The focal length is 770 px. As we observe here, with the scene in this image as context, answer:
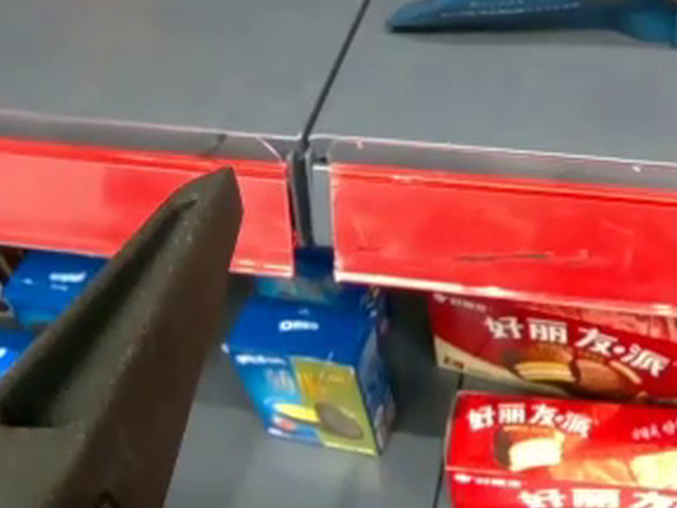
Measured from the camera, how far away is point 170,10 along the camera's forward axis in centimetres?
32.1

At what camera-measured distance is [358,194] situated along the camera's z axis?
0.819 feet

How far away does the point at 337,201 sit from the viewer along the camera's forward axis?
253 mm

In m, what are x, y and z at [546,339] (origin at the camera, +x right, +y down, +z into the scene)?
(0.146, 0.061, 0.530)

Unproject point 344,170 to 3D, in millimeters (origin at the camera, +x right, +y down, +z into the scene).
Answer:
(3, -27, 250)

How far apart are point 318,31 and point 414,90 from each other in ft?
0.18

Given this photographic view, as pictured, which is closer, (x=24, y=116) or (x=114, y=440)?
(x=114, y=440)

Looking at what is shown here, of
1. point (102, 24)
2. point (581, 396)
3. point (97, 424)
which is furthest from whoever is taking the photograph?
point (581, 396)

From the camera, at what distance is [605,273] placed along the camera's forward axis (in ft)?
0.78

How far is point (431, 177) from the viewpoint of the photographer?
0.790 feet

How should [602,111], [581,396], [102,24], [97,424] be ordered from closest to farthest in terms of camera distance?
[97,424] → [602,111] → [102,24] → [581,396]

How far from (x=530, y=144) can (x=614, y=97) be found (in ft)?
0.12

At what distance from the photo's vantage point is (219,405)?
2.103ft

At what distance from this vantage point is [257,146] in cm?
26.4

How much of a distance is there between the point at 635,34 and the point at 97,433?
0.24 meters

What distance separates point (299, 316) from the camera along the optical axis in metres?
0.53

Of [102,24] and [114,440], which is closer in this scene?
[114,440]

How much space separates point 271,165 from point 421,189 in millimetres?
51

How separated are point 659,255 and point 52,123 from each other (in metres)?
0.21

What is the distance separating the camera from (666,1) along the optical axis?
0.25m

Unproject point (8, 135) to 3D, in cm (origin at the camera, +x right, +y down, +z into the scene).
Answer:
(-11.4, -4.3, 29.5)

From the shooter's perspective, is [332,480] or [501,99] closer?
[501,99]

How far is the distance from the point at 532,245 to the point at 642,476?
27.3 centimetres
